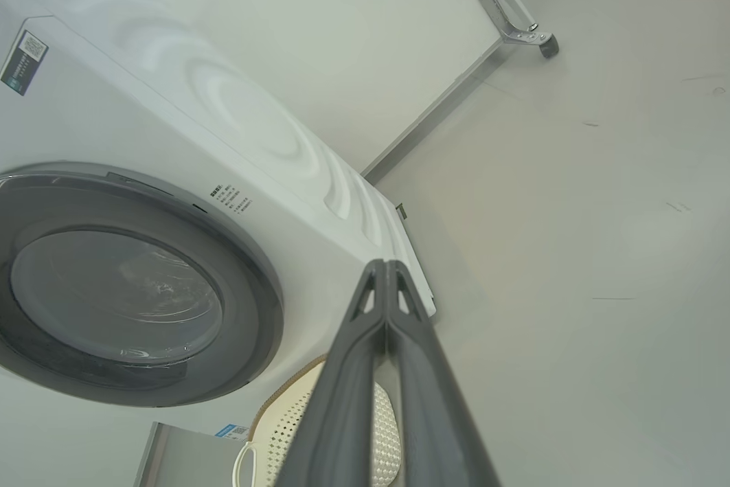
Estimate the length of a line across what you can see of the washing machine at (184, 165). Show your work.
Actual size ≈ 78.1 cm
Edges: (184, 24), (184, 428)
Apparent size = 428 - 24 = 404 px
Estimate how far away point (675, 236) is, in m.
0.445
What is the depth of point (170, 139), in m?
0.382
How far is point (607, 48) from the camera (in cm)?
73.6
